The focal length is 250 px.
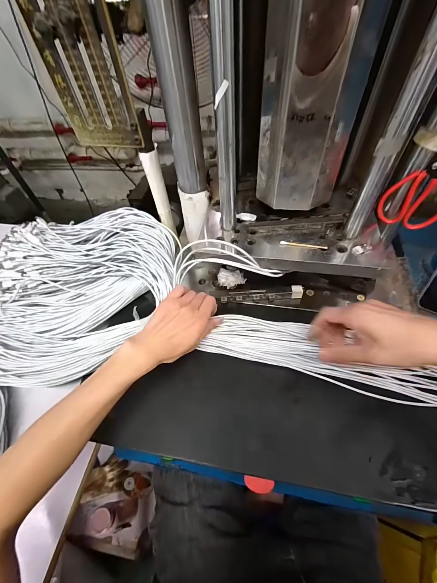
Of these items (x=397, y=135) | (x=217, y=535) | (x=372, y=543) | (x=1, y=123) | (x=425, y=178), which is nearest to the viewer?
(x=397, y=135)

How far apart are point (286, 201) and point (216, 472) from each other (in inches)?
16.77

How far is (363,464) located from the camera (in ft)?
1.030

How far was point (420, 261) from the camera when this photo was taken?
0.508 metres

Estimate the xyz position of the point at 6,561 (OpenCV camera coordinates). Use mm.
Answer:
(-196, 251, 231)

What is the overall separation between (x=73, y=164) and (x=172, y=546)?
2246 millimetres

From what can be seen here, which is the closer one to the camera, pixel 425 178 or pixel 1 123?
pixel 425 178

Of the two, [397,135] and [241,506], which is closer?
[397,135]

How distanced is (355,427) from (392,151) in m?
0.346

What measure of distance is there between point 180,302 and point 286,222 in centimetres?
21.4

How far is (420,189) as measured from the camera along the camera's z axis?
375 mm

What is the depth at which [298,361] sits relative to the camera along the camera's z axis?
1.269 ft

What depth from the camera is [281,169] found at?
341mm

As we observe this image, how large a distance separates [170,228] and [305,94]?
32.5 cm

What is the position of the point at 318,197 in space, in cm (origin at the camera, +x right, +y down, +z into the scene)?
(14.6, -13.6, 37.1)

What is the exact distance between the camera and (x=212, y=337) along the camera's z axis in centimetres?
41.6

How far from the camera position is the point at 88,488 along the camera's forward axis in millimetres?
888

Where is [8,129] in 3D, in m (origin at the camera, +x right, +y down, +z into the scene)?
(-1.394, -1.069, 1.717)

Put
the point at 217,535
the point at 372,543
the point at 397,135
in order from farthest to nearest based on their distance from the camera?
1. the point at 372,543
2. the point at 217,535
3. the point at 397,135

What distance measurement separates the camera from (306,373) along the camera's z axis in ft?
1.239

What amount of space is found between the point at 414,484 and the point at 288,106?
46.5 cm

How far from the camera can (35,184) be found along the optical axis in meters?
2.076

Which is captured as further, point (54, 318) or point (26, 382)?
point (54, 318)
